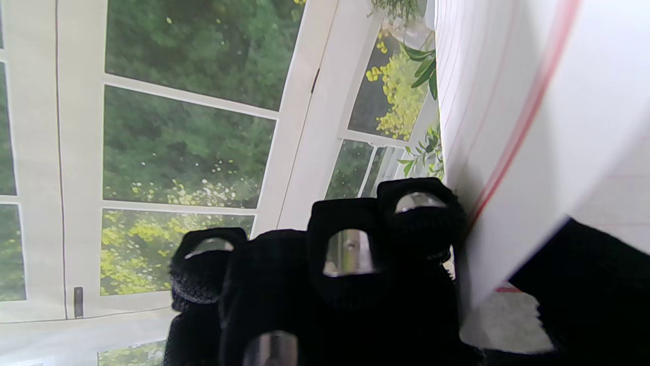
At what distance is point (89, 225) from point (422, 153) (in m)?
0.63

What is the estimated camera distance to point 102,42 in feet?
1.01

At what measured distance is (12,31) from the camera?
27.6 centimetres

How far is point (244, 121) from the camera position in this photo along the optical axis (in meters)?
0.42

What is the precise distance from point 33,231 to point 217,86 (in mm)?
314

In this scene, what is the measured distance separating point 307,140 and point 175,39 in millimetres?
237

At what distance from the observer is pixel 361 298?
0.241 ft

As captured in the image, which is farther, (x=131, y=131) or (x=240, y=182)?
(x=240, y=182)

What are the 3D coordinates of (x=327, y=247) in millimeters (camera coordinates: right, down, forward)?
(-1, 19, 79)

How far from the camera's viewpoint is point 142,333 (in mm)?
493

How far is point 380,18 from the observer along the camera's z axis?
1.489 ft

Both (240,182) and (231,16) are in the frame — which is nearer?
(231,16)

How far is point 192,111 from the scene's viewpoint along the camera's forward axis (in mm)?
380

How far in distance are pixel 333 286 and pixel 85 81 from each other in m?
0.40

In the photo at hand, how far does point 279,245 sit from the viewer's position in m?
0.09

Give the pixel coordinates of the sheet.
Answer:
[513, 116]

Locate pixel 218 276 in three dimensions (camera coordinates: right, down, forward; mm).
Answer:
(-36, 31, 89)
